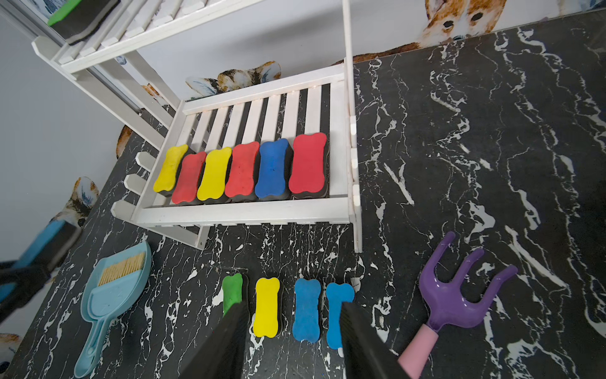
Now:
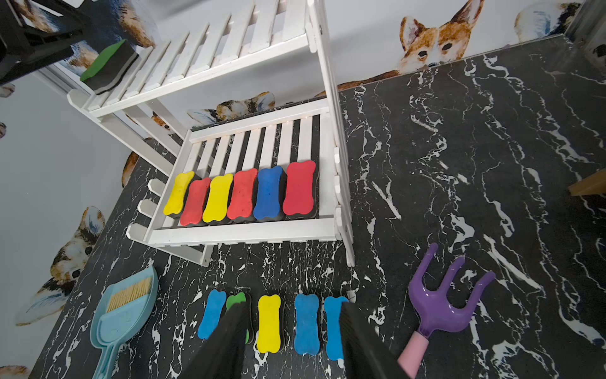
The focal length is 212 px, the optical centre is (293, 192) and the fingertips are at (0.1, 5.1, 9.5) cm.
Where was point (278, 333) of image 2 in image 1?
[276, 317]
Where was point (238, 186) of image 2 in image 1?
[237, 160]
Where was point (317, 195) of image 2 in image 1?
[328, 172]
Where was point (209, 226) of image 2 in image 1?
[204, 204]
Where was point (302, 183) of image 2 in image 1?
[312, 157]
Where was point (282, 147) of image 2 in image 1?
[287, 119]
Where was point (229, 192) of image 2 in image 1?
[228, 167]
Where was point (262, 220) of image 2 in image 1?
[264, 198]
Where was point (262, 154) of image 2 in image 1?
[264, 127]
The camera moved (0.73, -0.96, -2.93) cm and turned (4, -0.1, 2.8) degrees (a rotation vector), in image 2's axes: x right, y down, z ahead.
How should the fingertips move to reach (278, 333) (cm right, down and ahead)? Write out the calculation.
In image 1: (276, 317)
Lens distortion: small
With the camera's turn undone = (276, 317) rotated by (-4, 0.1, -2.8) degrees = (282, 339)
Parallax in y = 339 - 333 = 6 px, too small to triangulate
Depth by eye: about 31.5 cm
Right of the camera: about -2.3 cm
Down from the camera: about 19.6 cm
From the fingertips = (right, down, depth) - fingertips = (-2.3, 19.6, 31.5) - (0.1, 5.1, 9.5) = (-2.4, 14.5, 22.0) cm
Is that point where the fingertips would close? no
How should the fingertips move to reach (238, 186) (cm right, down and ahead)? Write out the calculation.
In image 1: (237, 160)
Lens distortion: small, but non-square pixels can throw off triangulation
Depth by eye: about 29.2 cm
Right of the camera = (x - centre x) * depth / focal length = (238 - 293) * 29.2 / 212 = -7.6 cm
Down from the camera = (y - centre y) * depth / focal length = (186 - 192) * 29.2 / 212 = -0.8 cm
From the fingertips = (right, down, depth) - fingertips = (-7.6, -0.8, 29.2) - (0.1, 5.1, 9.5) = (-7.7, -5.9, 19.7) cm
Is that point where the fingertips would close? no
